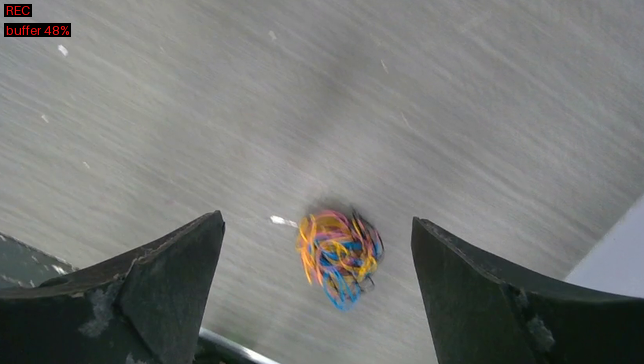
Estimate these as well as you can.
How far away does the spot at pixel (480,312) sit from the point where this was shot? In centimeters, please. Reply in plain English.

Maybe 8.4 cm.

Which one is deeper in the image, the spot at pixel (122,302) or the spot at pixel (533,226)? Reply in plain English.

It's the spot at pixel (533,226).

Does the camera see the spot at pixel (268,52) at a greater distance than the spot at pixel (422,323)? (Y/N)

N

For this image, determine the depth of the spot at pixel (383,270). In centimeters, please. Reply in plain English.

Approximately 34.2 cm.

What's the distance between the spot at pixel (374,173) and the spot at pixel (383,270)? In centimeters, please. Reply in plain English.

The distance is about 10.2 cm.

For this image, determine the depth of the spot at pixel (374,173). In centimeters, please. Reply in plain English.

It's about 31.2 cm away.

